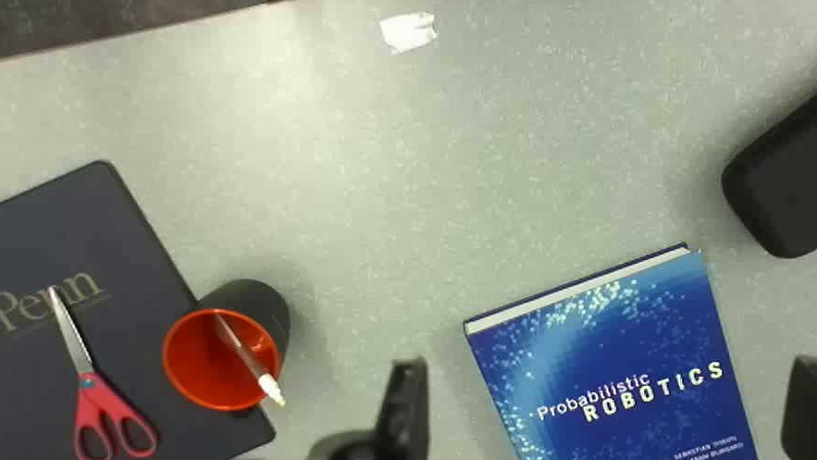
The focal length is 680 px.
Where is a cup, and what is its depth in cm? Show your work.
Pixel: (208, 375)
Opposite edges: (183, 395), (282, 297)
Span in pixels = √((282 − 183)² + (395 − 297)²) = 139 px
Actual span ≈ 11.0 cm
Depth = focal length × actual span / span in pixels = 680 × 11.0 / 139 = 53.8 cm
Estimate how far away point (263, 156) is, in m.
0.55
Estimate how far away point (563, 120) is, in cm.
54.8
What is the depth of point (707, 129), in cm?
55.4
